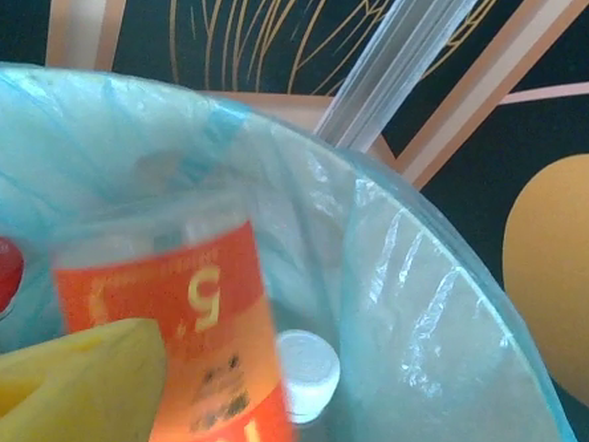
Q1. A person stands in front of the camera, facing it. Which of their hands, left or right, is farther from the bin located at (447,382)?
A1. Right

Q2. Suppose the planner flips the frame vertically. Which side, right or left, holds the bin located at (447,382)?
A2. Right

